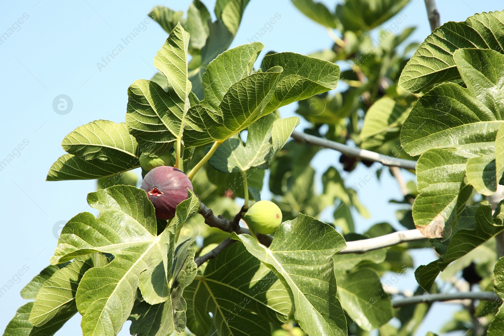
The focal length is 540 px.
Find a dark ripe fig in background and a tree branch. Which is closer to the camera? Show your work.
Dark ripe fig in background: at (166, 189), depth ≈ 46.8 cm
Tree branch: at (354, 151), depth ≈ 68.3 cm
Depths: 46.8 < 68.3
Answer: dark ripe fig in background
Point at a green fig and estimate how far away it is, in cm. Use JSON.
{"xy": [263, 217], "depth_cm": 51.1}
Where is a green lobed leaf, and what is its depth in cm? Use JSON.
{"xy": [158, 103], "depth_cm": 48.9}
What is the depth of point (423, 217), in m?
0.436
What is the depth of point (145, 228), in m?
0.473
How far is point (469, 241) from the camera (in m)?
0.424
